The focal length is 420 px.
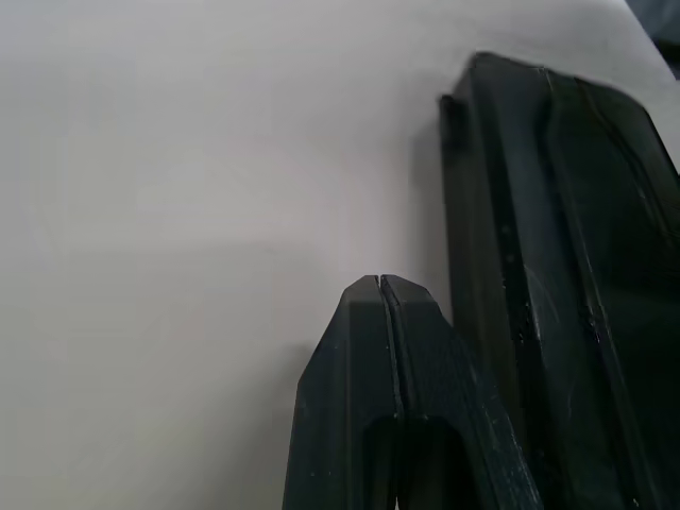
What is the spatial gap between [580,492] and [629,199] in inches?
3.94

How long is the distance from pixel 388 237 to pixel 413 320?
0.223 ft

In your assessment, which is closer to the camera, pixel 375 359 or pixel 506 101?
pixel 375 359

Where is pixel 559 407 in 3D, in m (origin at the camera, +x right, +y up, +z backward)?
(0.047, -0.033, -0.090)

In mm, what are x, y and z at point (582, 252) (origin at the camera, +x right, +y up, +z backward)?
(69, 1, -117)

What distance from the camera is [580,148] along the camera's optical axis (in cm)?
14.4

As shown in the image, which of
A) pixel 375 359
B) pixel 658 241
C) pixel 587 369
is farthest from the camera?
pixel 658 241

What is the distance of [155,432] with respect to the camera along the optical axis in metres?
0.092

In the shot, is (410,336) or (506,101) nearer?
(410,336)

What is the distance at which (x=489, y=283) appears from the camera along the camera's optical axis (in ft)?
0.371

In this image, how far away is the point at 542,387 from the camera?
0.092 meters

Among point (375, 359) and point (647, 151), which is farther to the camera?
point (647, 151)

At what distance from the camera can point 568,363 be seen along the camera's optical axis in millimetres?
97

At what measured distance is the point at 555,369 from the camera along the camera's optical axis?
0.313 feet

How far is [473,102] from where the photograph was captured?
5.79 inches

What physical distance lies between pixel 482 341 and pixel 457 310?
1.6cm

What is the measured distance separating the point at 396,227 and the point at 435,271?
0.063 feet

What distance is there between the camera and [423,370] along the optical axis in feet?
0.203

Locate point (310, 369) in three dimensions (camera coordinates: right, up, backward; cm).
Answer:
(-0.5, -1.8, -6.8)

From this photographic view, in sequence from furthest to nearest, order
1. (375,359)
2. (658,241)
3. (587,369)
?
(658,241) → (587,369) → (375,359)

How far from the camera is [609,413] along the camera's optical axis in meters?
0.091
